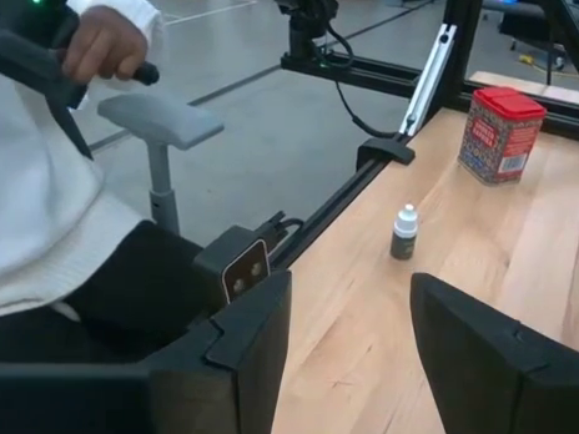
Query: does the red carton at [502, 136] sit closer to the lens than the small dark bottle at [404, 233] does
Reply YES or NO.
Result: NO.
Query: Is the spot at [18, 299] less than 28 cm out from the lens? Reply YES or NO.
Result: NO.
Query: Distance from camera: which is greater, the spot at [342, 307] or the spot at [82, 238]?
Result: spot at [82, 238]
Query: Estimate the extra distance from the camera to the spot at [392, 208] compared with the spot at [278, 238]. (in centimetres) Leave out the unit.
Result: 6.7
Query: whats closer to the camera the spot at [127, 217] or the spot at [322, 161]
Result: spot at [127, 217]
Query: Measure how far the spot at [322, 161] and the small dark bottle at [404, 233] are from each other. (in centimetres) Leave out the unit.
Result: 164.5
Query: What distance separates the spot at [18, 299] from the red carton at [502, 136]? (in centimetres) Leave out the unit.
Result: 58.8
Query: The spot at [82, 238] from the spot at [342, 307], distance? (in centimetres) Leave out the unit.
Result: 43.0
